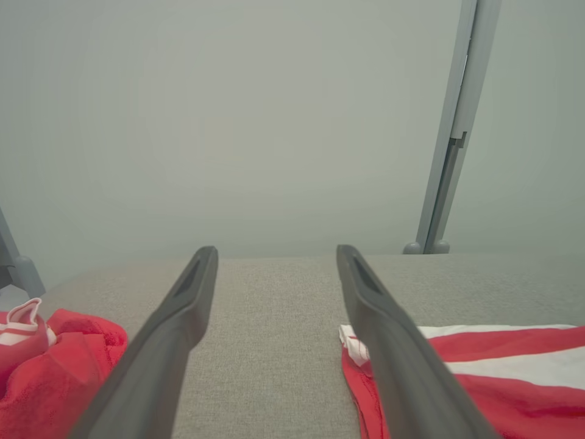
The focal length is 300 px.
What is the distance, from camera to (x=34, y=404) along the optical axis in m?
0.14

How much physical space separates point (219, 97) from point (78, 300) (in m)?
0.41

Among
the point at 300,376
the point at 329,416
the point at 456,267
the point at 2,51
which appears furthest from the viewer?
the point at 2,51

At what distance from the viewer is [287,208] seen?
670 millimetres

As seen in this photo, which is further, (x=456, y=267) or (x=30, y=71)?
(x=30, y=71)

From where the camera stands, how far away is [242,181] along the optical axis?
0.64 m

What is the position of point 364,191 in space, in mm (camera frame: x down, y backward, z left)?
(-61, -670, -159)

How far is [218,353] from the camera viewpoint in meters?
0.26

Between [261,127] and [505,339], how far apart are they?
0.50 m

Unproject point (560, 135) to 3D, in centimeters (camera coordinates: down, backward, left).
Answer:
(-18.2, -64.0, -57.9)

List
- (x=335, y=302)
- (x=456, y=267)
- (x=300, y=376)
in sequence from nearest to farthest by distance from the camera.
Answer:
(x=300, y=376), (x=335, y=302), (x=456, y=267)

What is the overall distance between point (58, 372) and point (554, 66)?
869 millimetres

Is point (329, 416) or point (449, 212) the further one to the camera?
point (449, 212)

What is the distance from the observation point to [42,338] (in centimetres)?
21.1

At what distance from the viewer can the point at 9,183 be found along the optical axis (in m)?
0.58

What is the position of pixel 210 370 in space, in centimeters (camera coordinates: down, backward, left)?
(12.5, -24.8, 6.8)

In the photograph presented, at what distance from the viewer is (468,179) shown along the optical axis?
681 millimetres

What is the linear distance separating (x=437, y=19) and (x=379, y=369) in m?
0.66

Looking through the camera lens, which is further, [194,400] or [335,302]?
[335,302]

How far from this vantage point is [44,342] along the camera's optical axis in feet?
0.69

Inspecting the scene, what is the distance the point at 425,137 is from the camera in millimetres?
632

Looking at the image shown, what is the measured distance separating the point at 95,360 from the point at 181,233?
1.539ft

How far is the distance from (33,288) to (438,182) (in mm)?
991
